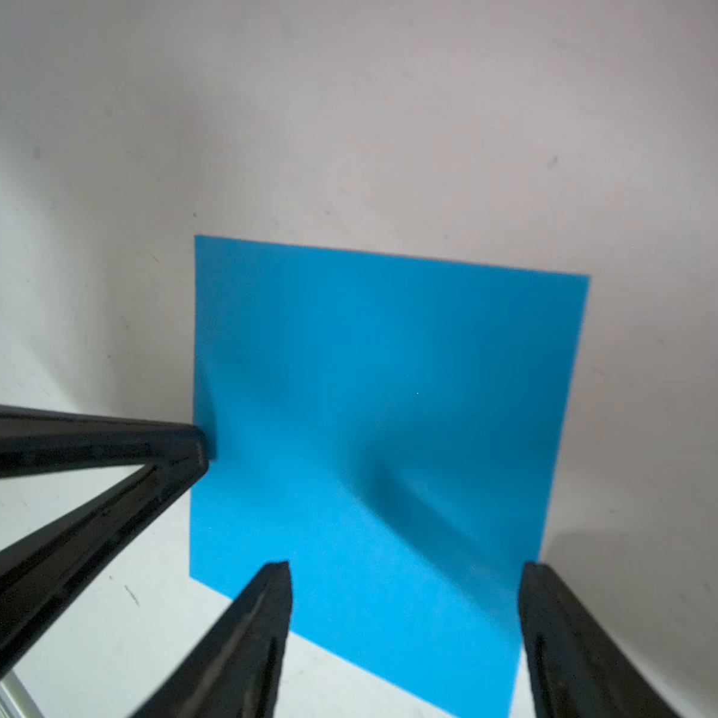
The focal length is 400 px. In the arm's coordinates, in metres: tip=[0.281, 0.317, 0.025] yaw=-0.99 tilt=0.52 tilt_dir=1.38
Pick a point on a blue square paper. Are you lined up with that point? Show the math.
Blue square paper: at (384, 372)
Where the gripper would land: (426, 543)
Error right in the picture ≈ -0.013 m
Error up in the picture ≈ 0.044 m
Picture right, in the arm's axes = (cos(yaw), sin(yaw)) = (cos(-0.99), sin(-0.99)) = (0.549, -0.836)
Picture up, in the arm's axes = (-sin(yaw), cos(yaw)) = (0.836, 0.549)
Move = error right · picture right + error up · picture up = -0.013 · (0.549, -0.836) + 0.044 · (0.836, 0.549) = (0.030, 0.035) m
Goal = tip + move = (0.281, 0.317) + (0.030, 0.035) = (0.311, 0.352) m
Distance to move = √(0.030² + 0.035²) = 0.046 m
Lined up (within 0.02 m)? 0.046 ≥ 0.02, so no
